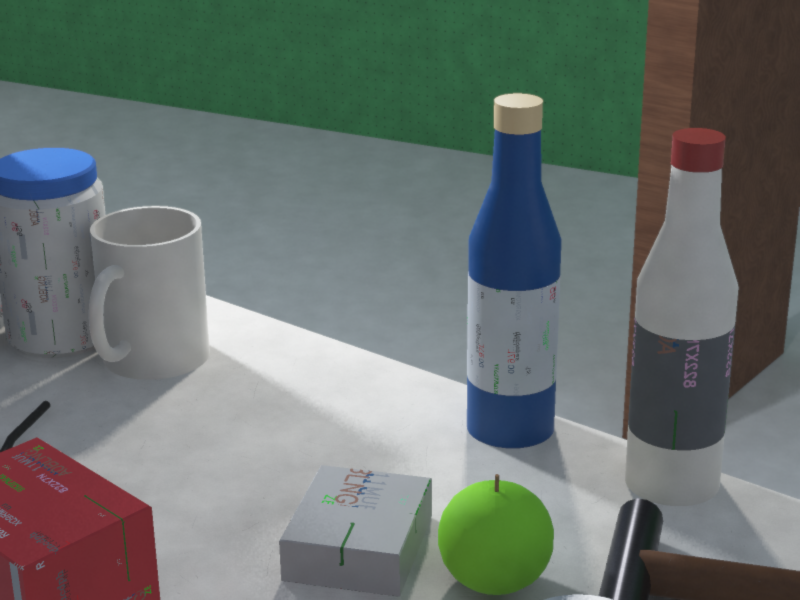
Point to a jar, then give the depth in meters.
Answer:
[48,249], 1.075 meters

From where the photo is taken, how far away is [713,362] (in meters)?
0.884

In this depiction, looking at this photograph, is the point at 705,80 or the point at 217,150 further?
the point at 217,150

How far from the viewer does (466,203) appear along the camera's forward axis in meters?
4.027

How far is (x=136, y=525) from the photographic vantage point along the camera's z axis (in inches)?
24.65

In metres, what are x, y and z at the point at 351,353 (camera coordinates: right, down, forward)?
(-0.037, 0.040, 1.119)

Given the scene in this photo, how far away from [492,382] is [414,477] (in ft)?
0.337

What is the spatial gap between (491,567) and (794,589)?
16.5 cm

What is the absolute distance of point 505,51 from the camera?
423.9 centimetres

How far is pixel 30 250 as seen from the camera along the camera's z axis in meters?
1.075

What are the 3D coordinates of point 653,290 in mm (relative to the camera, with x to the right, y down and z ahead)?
(150, -6, 876)

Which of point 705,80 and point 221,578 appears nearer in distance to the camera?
point 221,578

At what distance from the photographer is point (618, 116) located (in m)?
4.155

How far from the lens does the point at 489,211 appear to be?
0.938m

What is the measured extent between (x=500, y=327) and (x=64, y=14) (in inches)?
167.25

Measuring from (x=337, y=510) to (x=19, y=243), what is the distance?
1.166 feet

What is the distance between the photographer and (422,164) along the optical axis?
4320 mm

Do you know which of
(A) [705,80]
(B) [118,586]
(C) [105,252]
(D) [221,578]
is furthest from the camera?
(A) [705,80]
